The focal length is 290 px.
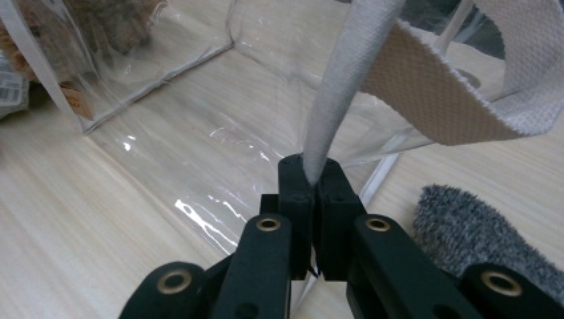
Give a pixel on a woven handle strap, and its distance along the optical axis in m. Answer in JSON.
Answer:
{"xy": [439, 100], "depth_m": 0.085}

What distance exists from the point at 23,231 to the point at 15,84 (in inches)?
5.08

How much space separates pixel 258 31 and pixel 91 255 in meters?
0.330

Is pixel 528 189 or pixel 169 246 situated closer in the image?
pixel 169 246

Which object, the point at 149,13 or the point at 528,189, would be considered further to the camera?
the point at 149,13

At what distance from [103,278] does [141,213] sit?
0.163 ft

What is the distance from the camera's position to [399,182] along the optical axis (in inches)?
9.85

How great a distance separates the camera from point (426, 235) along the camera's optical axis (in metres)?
0.187

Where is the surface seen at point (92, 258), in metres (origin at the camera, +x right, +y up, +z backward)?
(-0.130, -0.068, -0.197)

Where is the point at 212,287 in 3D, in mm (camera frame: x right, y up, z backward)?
(-15, -28, -62)

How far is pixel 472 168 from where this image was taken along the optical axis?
0.266 m

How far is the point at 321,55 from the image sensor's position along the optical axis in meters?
0.369

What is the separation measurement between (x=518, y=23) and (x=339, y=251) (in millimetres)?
101

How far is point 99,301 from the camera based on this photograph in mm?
182

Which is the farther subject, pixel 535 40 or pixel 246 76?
pixel 246 76

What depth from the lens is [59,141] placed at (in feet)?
0.851

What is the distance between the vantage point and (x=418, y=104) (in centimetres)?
8.9

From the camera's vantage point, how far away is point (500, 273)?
57 millimetres
